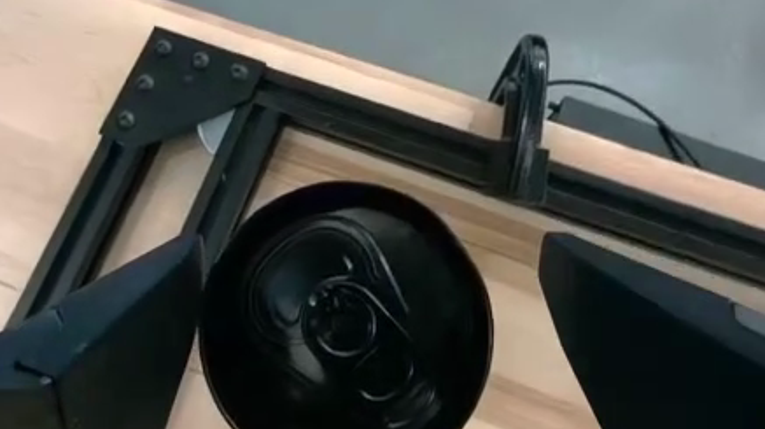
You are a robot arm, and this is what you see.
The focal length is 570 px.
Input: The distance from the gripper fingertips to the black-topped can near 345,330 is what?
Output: 0.6 in
